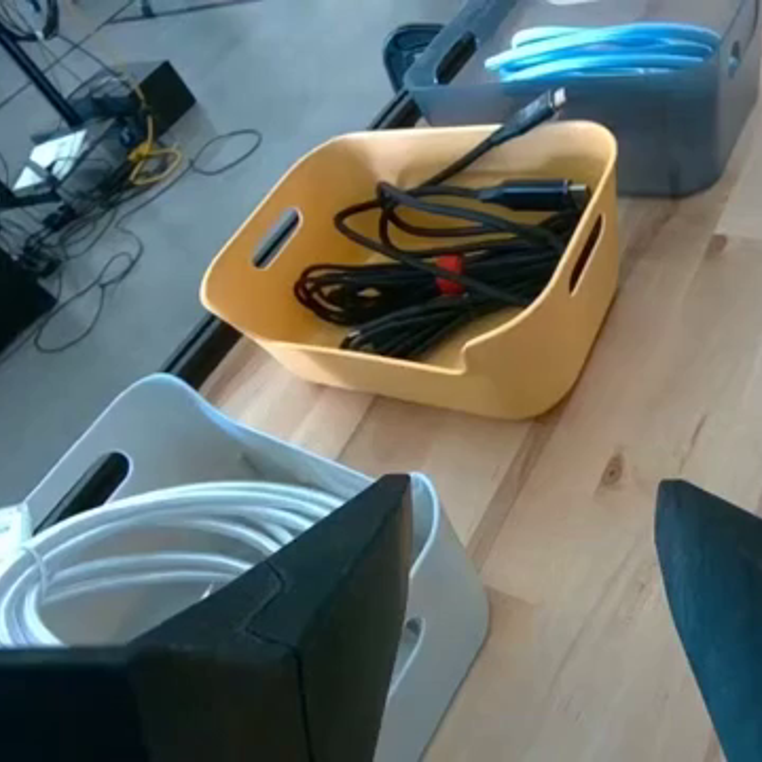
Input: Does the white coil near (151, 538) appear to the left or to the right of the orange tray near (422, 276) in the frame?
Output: Left.
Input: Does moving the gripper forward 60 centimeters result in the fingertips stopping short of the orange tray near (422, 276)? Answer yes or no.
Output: No.
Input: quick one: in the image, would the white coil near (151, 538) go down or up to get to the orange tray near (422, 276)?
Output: Up.
